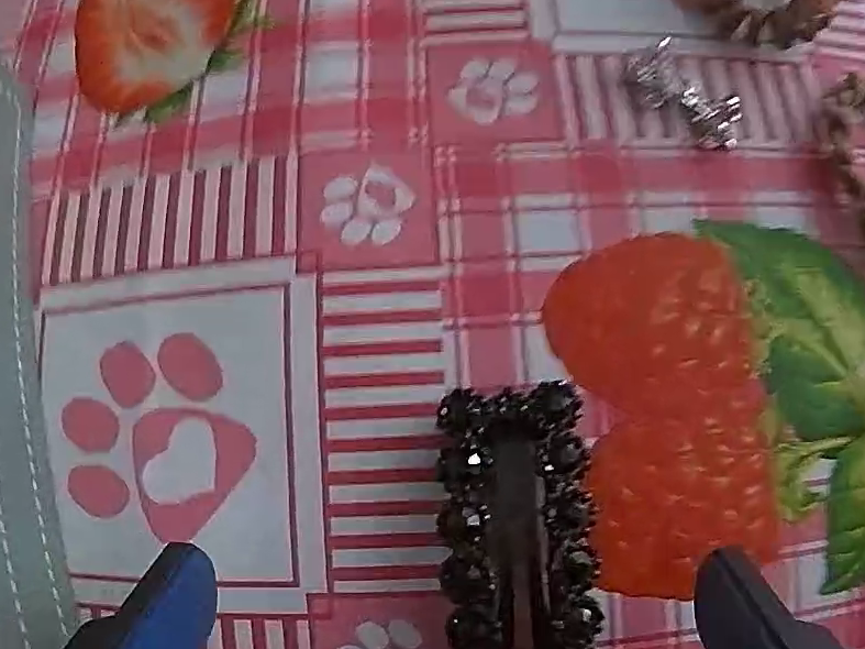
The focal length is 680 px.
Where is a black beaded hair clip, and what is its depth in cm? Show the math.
Pixel: (520, 570)
Edge pixels: (444, 591), (596, 578)
Size in the image = √((596 − 444)² + (591 − 578)²) = 153 px
Real size ≈ 2.8 cm
Distance = focal length × real size / size in the image = 680 × 2.8 / 153 = 12.4 cm
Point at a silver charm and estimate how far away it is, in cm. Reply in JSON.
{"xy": [654, 79], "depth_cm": 14.7}
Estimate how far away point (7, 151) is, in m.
0.138
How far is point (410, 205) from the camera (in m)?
0.143
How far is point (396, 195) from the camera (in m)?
0.144
